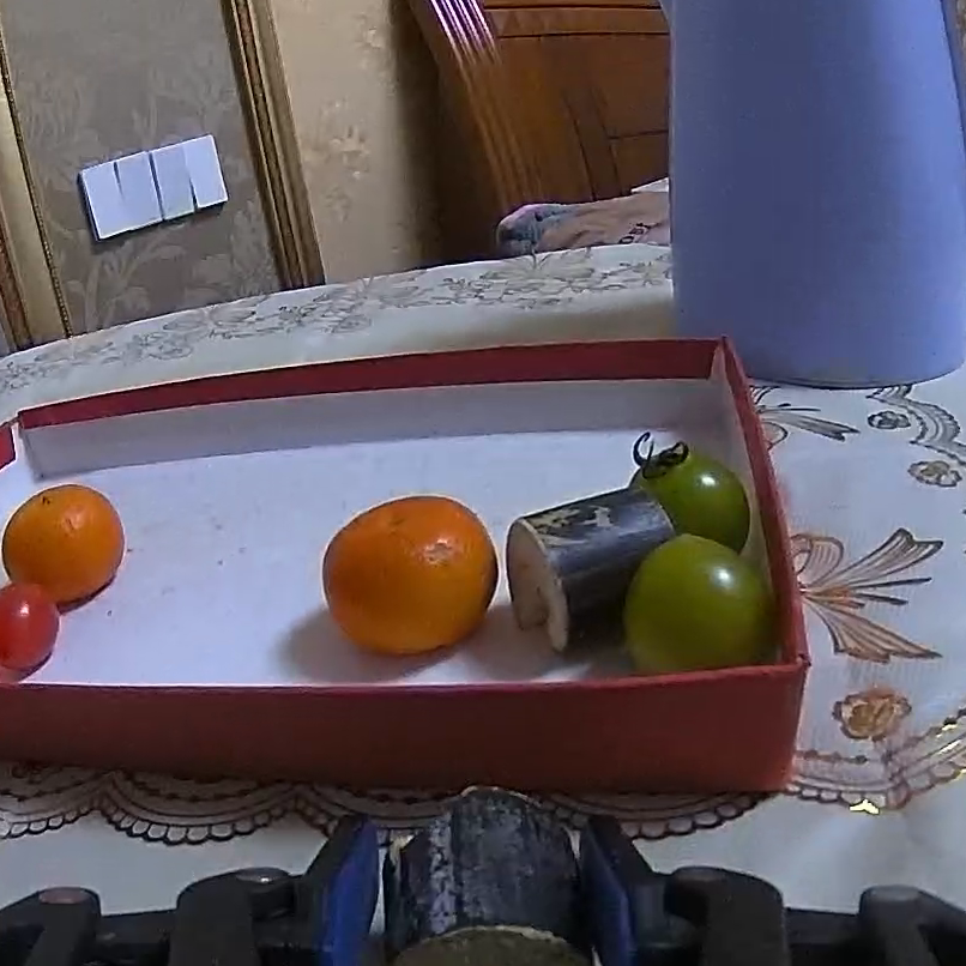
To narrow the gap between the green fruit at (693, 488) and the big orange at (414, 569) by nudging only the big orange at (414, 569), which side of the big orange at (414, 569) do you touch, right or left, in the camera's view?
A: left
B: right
A: left
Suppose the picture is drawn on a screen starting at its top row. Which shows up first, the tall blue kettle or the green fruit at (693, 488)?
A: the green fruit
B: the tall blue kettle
B: the tall blue kettle
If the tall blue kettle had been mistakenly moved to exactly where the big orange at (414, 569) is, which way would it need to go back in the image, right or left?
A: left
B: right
B: right
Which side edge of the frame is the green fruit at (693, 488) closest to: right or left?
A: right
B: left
A: right
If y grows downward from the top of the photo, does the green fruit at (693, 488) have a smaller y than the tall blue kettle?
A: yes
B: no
B: no
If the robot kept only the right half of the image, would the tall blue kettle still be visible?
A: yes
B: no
A: yes
